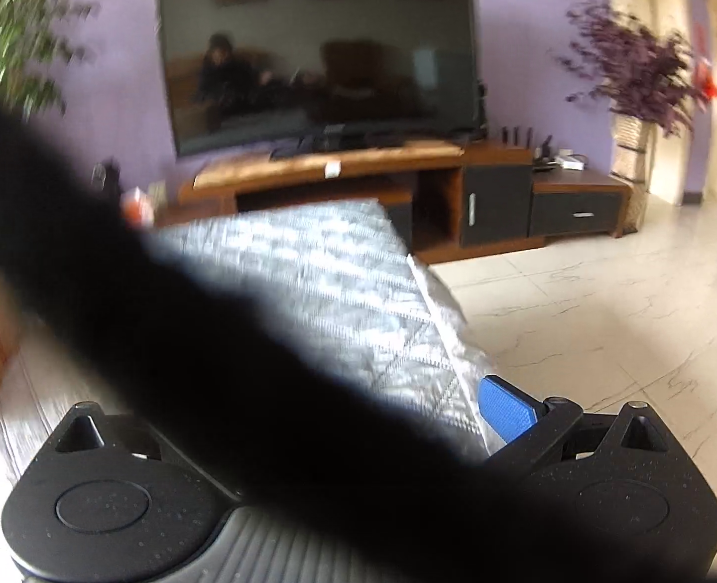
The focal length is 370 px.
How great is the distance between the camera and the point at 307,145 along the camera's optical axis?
3.780 ft

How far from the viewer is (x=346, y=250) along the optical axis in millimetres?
453

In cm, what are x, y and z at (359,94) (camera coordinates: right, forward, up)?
(0.3, 104.7, 61.7)

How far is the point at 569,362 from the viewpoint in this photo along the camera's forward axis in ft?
2.523

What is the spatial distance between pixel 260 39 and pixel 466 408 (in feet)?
3.666

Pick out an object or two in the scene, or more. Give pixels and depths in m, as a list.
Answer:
- tiled floor [615,312]: 0.906 m

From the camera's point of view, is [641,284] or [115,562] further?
[641,284]

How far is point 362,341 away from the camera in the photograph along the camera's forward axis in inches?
11.90

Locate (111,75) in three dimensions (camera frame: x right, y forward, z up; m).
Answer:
(-0.951, 1.007, 0.831)

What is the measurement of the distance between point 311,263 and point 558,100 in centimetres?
156.5

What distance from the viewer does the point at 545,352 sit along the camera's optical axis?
2.654ft

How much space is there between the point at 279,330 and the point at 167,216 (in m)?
1.040

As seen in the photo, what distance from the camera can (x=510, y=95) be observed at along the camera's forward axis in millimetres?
1319

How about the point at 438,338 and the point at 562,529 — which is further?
the point at 438,338

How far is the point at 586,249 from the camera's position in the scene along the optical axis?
1.253 metres

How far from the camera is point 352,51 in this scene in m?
0.965

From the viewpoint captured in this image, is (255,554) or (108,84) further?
(108,84)

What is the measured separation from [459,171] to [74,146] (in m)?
1.477
